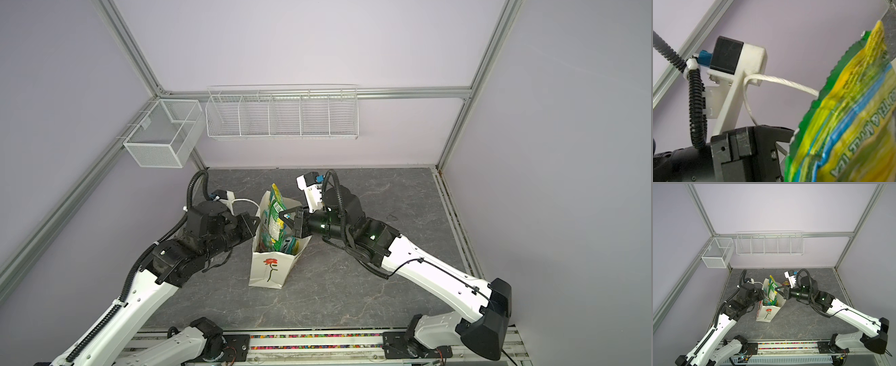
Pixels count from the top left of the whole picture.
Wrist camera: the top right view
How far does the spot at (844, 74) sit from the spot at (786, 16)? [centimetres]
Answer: 58.1 cm.
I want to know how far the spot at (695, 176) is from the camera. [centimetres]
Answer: 18.7 cm.
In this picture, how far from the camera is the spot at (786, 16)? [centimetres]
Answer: 64.5 cm.
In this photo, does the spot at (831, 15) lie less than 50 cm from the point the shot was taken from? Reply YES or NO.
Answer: NO.
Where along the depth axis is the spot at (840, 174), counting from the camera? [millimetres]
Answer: 84 mm.
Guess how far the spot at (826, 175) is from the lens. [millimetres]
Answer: 80 mm.
